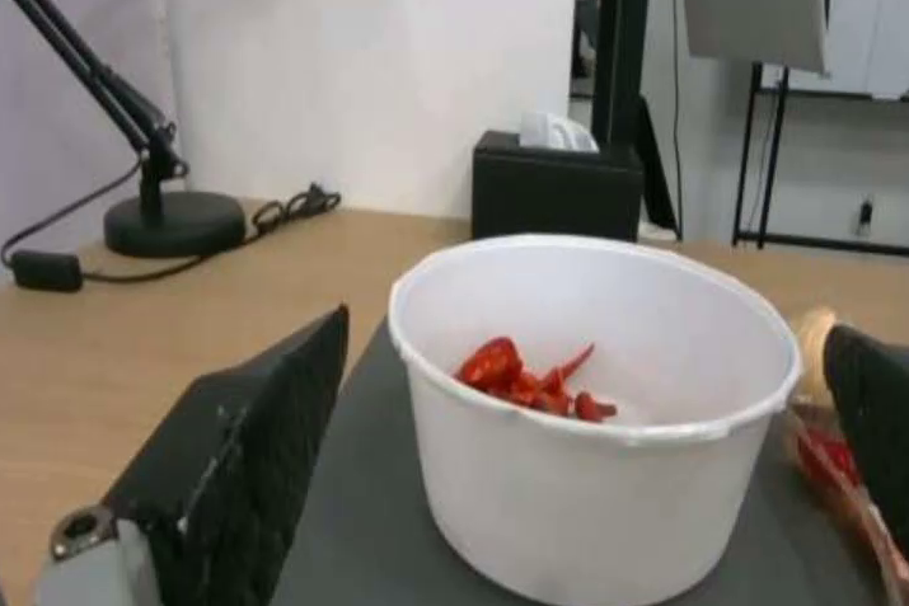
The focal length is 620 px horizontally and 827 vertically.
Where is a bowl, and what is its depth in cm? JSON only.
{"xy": [585, 517], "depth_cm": 27.1}
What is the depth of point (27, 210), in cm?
81.8
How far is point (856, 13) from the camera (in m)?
2.612
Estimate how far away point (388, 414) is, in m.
0.430
